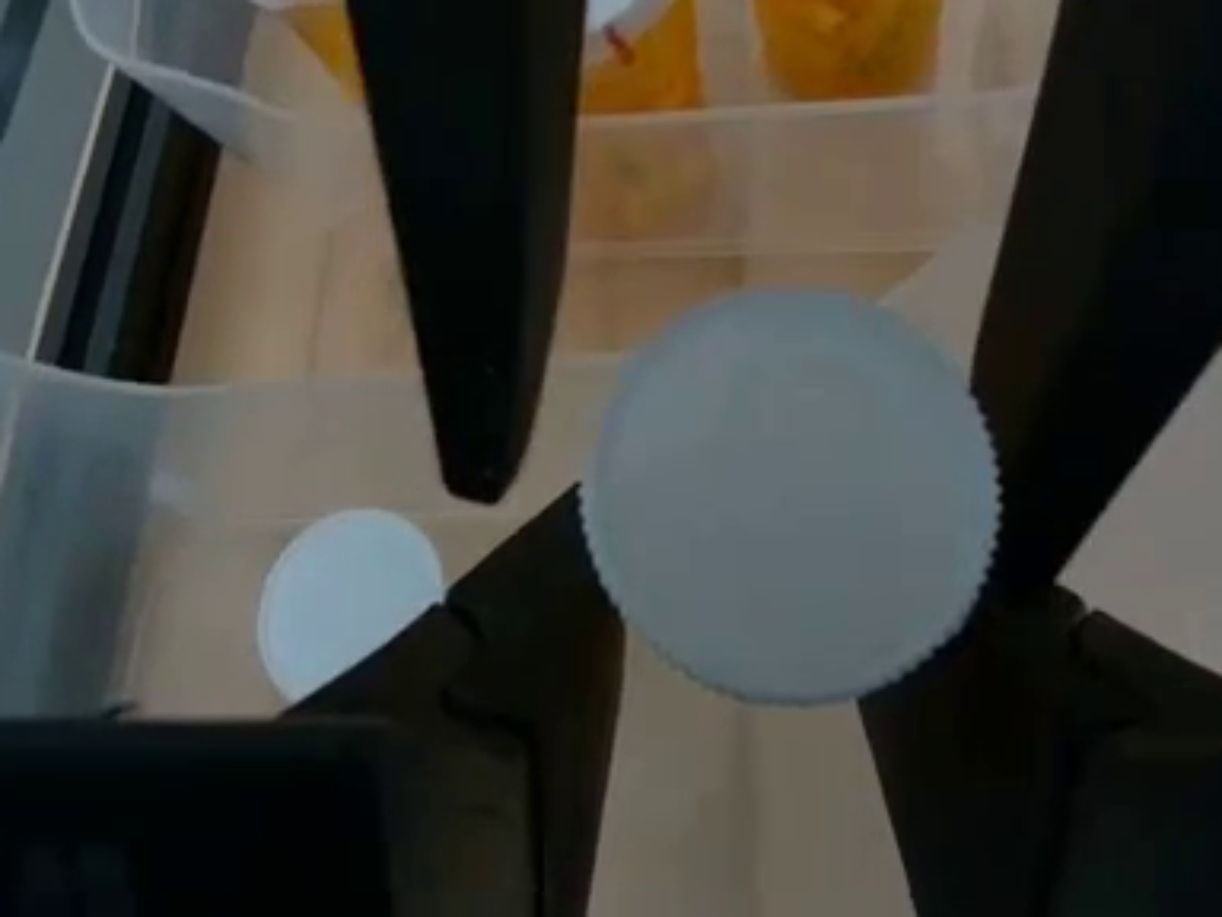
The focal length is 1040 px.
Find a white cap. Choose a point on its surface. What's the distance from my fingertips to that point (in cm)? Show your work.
Where the fingertips would meet: pixel (748, 535), depth ≈ 11.0 cm
White cap: pixel (790, 485), depth ≈ 6.5 cm
Forward = object depth - fingertip depth = 6.5 - 11.0 = -4.5 cm
Right of the fingertips ≈ -0.1 cm
Down from the fingertips ≈ -1.1 cm
Distance = sqrt(forward^2 + right^2 + down^2) = sqrt((-4.5)^2 + (-0.1)^2 + (-1.1)^2) = 4.6 cm
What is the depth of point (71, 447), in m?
0.187
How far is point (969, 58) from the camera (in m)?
0.223
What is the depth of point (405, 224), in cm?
6.5
